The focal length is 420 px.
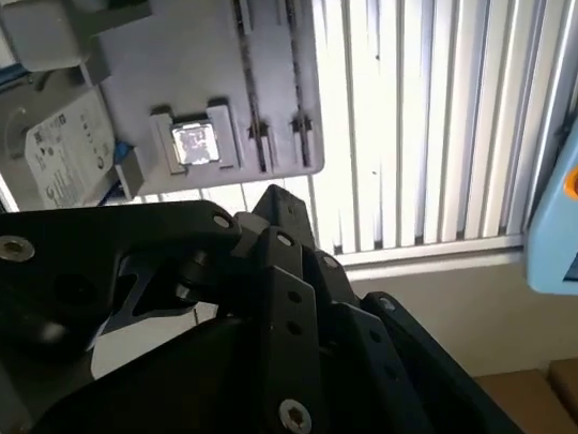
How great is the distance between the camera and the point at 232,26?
1.000 feet

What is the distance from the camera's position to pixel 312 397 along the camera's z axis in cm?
6.8

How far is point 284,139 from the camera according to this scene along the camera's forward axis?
1.162 feet

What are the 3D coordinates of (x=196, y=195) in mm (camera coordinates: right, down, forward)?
(-86, -20, 389)

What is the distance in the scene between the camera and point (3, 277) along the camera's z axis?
0.208 ft

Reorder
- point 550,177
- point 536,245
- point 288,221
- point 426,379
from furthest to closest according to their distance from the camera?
point 536,245 > point 550,177 > point 288,221 > point 426,379

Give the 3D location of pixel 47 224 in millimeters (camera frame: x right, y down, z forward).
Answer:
(-46, 1, 78)

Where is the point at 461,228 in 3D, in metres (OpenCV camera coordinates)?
(0.169, 0.012, 0.421)

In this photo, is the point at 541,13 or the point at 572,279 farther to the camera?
the point at 572,279

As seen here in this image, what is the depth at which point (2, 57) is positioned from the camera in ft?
1.057

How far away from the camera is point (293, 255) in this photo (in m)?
0.115

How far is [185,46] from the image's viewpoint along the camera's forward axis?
315 mm

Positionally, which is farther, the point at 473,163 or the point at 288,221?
the point at 473,163

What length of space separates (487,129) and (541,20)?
85 millimetres

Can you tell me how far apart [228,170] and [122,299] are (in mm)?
281

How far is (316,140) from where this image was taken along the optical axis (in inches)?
14.04

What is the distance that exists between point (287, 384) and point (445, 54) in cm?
32.9

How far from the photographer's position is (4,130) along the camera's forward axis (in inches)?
8.56

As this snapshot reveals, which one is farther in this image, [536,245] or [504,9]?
[536,245]

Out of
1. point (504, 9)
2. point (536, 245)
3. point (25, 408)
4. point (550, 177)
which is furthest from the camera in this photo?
point (536, 245)

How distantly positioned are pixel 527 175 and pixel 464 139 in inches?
2.82

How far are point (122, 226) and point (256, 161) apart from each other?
10.67 inches

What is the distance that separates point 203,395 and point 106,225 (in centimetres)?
4.1
